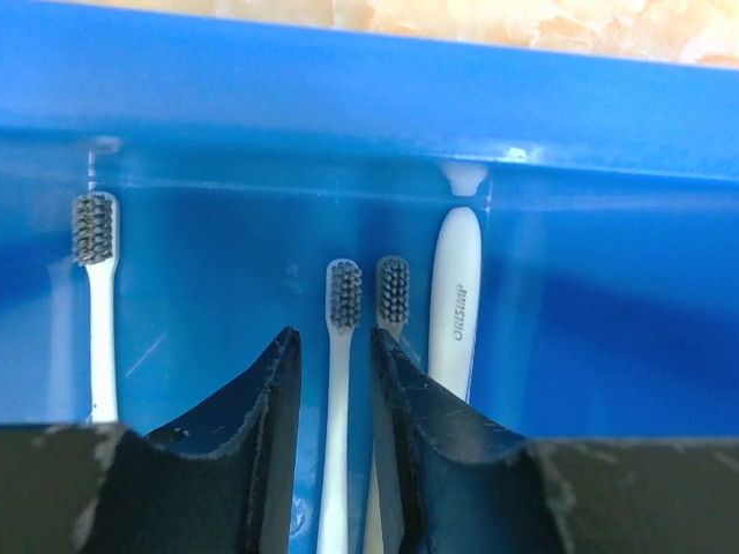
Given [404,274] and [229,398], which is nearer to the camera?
[229,398]

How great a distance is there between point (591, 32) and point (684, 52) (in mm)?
33

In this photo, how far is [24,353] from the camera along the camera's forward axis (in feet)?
0.458

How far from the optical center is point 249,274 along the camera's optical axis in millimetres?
157

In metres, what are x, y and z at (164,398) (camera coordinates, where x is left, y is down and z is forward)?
(0.067, 0.040, 0.158)

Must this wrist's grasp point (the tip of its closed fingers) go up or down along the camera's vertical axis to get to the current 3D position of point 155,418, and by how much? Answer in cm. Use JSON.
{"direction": "down", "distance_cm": 2.7}

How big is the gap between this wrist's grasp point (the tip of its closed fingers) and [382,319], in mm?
19

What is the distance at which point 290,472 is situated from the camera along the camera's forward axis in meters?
0.112

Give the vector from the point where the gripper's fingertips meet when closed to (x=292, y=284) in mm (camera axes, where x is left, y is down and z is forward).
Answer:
(14, -17, 10)

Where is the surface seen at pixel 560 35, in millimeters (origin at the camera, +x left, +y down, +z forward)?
(-61, -78, 164)

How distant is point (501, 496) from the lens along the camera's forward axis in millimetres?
41

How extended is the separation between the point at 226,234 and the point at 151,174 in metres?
0.029

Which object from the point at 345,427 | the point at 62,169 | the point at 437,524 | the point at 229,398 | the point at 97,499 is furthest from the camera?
the point at 345,427

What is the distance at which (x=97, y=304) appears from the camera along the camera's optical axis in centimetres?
14.6

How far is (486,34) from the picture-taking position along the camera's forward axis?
160 mm

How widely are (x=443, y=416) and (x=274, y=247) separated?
90mm

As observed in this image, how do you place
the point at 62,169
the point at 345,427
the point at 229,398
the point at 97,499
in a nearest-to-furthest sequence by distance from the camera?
the point at 97,499
the point at 229,398
the point at 62,169
the point at 345,427

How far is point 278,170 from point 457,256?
6.1cm

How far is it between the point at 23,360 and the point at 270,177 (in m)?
0.092

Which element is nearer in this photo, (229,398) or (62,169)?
(229,398)

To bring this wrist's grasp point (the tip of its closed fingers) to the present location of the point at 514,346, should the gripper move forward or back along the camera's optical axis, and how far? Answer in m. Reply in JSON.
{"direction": "forward", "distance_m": 0.019}

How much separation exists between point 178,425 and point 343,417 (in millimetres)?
91

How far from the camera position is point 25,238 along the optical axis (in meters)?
0.134

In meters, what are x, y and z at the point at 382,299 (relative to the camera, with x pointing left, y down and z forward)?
(-0.004, 0.007, 0.159)

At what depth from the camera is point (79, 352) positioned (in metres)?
0.150

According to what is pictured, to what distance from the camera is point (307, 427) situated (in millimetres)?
165

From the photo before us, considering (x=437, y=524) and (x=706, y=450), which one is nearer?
(x=706, y=450)
